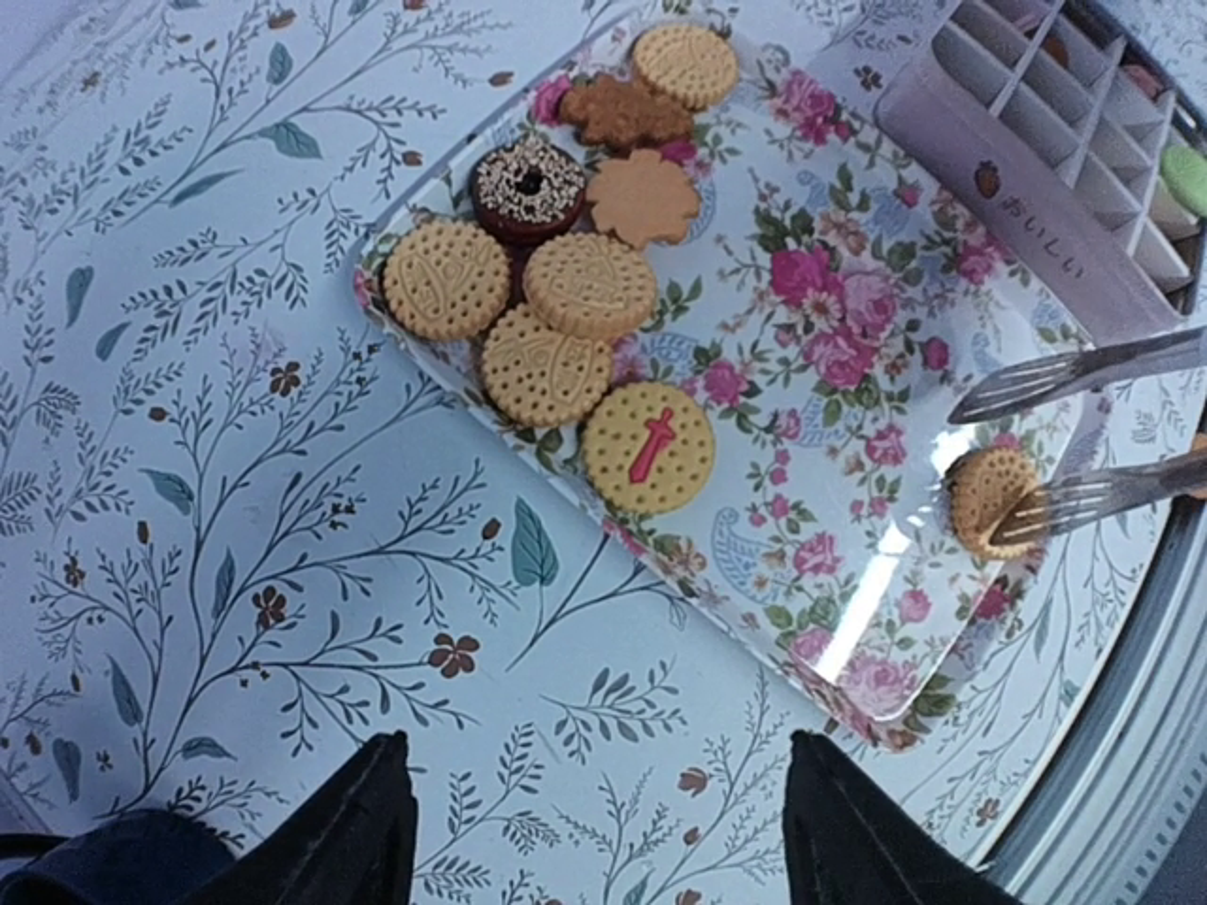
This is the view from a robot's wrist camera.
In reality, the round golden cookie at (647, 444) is 4.7 centimeters wide.
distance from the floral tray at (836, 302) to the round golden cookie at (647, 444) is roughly 10.1 centimeters
